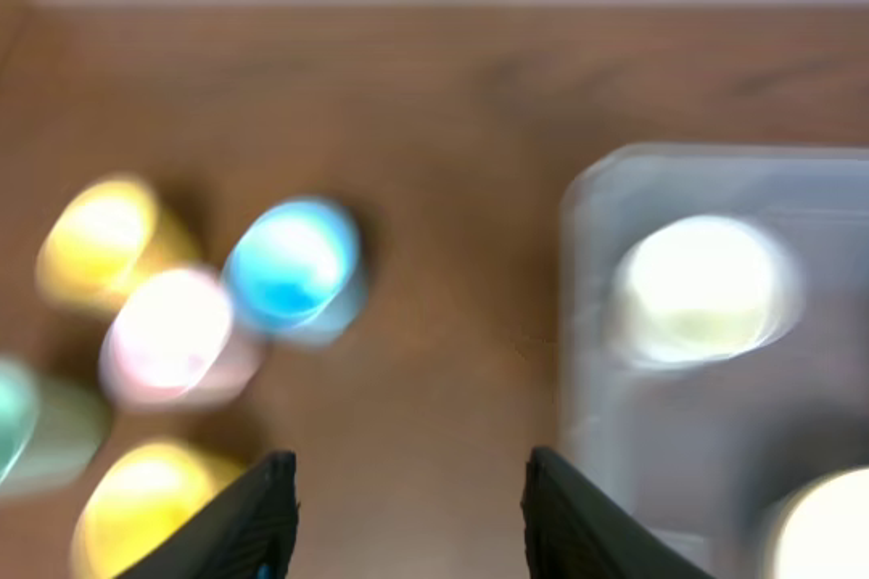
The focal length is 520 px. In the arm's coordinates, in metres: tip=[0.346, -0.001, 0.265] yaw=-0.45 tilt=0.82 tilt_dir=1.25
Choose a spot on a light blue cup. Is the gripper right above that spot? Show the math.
Light blue cup: pixel (292, 272)
Spot straight below the gripper: (448, 484)
Gap right in the image ~ -0.106 m
Gap up in the image ~ 0.140 m
Image right, in the arm's axes = (cos(yaw), sin(yaw)) = (cos(-0.45), sin(-0.45)) = (0.900, -0.435)
Image up, in the arm's axes = (-sin(yaw), cos(yaw)) = (0.435, 0.900)
Move = gap right * image right + gap up * image up = -0.106 * (0.900, -0.435) + 0.140 * (0.435, 0.900) = (-0.034, 0.172) m
New position = tip + move = (0.346, -0.001) + (-0.034, 0.172) = (0.312, 0.171) m
Distance to move = sqrt((-0.034)**2 + 0.172**2) = 0.175 m
Lined up (within 0.02 m)? 0.175 >= 0.02, so no
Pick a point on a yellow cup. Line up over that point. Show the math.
Yellow cup: pixel (116, 240)
Spot straight below the gripper: (448, 484)
Gap right in the image ~ -0.241 m
Gap up in the image ~ 0.167 m
Image right, in the arm's axes = (cos(yaw), sin(yaw)) = (cos(-0.45), sin(-0.45)) = (0.900, -0.435)
Image up, in the arm's axes = (-sin(yaw), cos(yaw)) = (0.435, 0.900)
Move = gap right * image right + gap up * image up = -0.241 * (0.900, -0.435) + 0.167 * (0.435, 0.900) = (-0.144, 0.255) m
New position = tip + move = (0.346, -0.001) + (-0.144, 0.255) = (0.202, 0.254) m
Distance to move = sqrt((-0.144)**2 + 0.255**2) = 0.293 m
Lined up to begin with (within 0.02 m)? 0.293 >= 0.02, so no
